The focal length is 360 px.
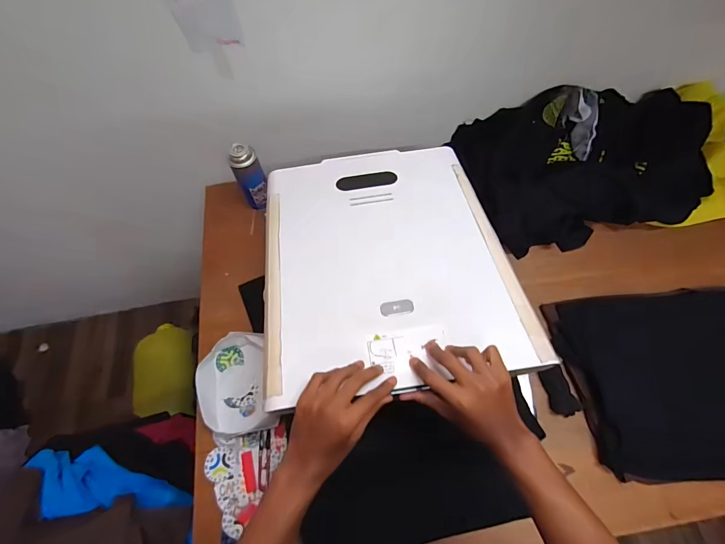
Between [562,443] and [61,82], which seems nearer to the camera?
[562,443]

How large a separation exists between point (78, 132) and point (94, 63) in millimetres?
258

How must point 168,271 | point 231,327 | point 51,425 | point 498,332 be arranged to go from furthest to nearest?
point 168,271 > point 51,425 > point 231,327 > point 498,332

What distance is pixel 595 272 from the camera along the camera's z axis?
82.6cm

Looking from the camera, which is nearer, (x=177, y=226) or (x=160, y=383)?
(x=160, y=383)

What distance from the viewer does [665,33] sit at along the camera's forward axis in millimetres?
858

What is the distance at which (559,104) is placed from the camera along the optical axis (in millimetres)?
840

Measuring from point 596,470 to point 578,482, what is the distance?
3.9cm

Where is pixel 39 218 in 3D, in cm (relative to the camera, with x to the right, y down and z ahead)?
(-119.7, -19.8, 134.2)

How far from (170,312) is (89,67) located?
1036 millimetres

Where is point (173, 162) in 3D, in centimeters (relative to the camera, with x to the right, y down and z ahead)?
(-91.1, -52.7, 174.4)

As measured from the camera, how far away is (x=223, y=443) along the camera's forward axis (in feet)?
2.261

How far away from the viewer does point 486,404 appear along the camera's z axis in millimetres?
422

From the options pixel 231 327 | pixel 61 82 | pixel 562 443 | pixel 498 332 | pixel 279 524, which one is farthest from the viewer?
pixel 61 82

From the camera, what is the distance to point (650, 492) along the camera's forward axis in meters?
0.643

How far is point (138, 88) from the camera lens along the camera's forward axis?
1.522m

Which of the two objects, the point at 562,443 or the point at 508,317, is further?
the point at 562,443

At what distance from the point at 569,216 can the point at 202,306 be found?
0.856m

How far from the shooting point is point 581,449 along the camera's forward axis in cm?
67.8

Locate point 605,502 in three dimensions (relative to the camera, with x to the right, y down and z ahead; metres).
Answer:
(0.438, 0.416, 0.653)

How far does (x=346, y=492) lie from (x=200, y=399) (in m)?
0.327

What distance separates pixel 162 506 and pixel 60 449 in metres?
0.295

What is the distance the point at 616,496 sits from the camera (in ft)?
2.134
